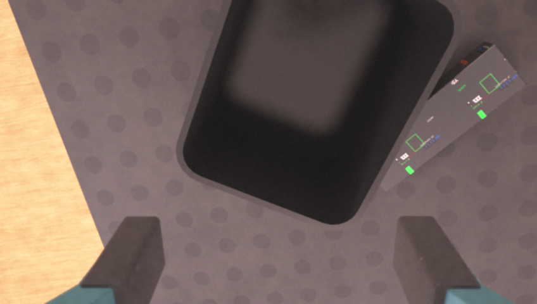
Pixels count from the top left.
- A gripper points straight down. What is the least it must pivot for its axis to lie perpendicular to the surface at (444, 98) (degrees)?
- around 0°
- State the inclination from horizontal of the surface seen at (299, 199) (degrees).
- around 90°
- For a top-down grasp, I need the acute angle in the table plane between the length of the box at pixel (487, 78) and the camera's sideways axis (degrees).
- around 45°
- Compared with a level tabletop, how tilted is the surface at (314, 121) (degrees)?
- around 0°
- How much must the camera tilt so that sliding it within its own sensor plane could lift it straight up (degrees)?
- around 68°
